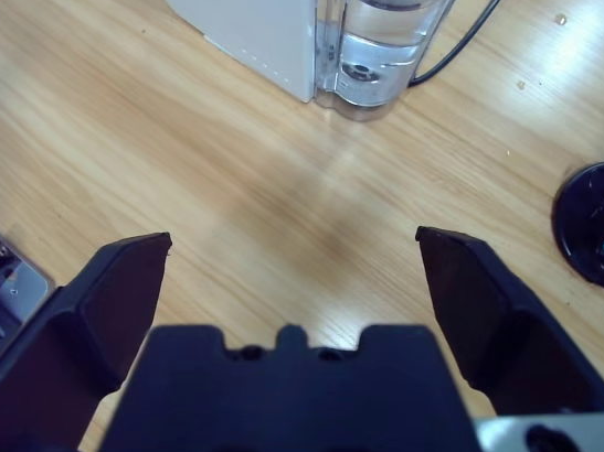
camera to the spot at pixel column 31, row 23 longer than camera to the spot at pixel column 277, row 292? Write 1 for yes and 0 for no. 1
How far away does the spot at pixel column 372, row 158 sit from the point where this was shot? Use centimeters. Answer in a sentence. The distance between the lens and the spot at pixel column 372, row 158 is 30.3 centimeters.
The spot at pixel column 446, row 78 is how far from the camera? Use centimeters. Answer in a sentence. Looking through the camera, the spot at pixel column 446, row 78 is about 31.6 centimeters away.
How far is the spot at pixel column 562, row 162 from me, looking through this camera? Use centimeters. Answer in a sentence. The distance between the lens and the spot at pixel column 562, row 162 is 29.8 centimeters.
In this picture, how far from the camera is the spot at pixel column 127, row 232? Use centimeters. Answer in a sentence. The depth of the spot at pixel column 127, row 232 is 29.5 centimeters.
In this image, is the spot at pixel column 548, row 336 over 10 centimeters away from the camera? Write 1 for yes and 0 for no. 0
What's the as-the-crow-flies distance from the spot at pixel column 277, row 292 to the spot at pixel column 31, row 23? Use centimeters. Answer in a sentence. In the real scene, the spot at pixel column 277, row 292 and the spot at pixel column 31, row 23 are separated by 38.3 centimeters, point to point.
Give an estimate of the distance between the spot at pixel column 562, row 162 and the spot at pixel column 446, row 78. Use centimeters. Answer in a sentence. Between the spot at pixel column 562, row 162 and the spot at pixel column 446, row 78, the distance is 12.6 centimeters.
